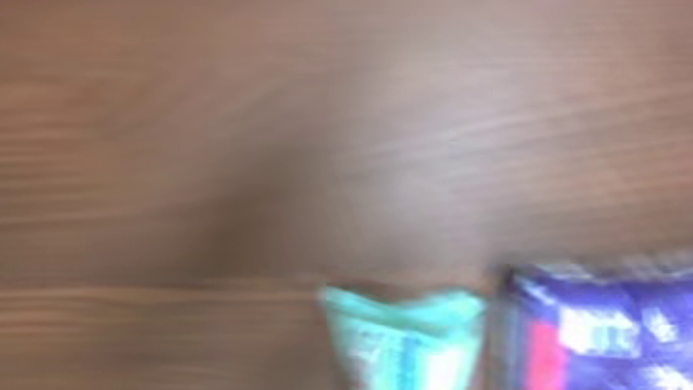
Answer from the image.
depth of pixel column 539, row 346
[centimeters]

31.0 centimeters, roughly.

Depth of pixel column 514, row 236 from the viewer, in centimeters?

Close to 36.4 centimeters.

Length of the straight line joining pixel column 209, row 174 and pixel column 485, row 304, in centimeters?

Approximately 18.0 centimeters.

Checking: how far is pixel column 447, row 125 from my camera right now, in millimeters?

Depth: 365 millimeters.

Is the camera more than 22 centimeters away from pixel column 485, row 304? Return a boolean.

true

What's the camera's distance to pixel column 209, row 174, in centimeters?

I'd estimate 36.6 centimeters.

